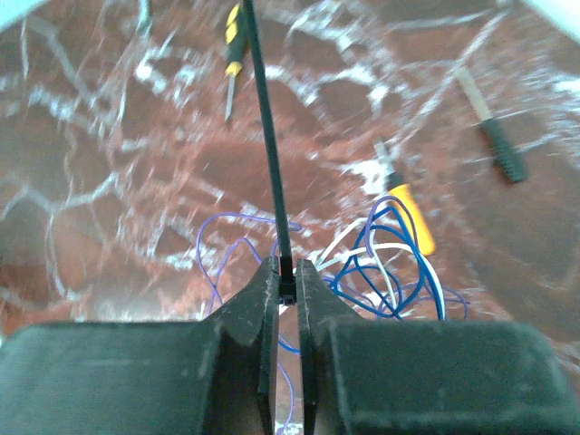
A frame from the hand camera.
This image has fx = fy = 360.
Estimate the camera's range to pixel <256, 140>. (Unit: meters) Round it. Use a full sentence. From where the picture was taken, pixel <256, 140> is about 0.40 meters away.
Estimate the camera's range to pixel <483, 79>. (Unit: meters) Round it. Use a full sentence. From where the picture was taken, pixel <483, 79> is about 0.40 meters away.
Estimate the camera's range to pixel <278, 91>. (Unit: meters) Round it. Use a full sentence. From where the picture was taken, pixel <278, 91> is about 0.42 meters away.
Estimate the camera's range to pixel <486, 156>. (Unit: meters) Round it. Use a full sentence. From where the picture was taken, pixel <486, 156> is about 0.38 meters away.
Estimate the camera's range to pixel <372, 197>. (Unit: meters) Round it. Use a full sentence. From where the picture was taken, pixel <372, 197> is about 0.37 meters away.
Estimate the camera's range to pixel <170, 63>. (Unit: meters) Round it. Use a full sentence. From where the picture was taken, pixel <170, 63> is about 0.44 meters away.
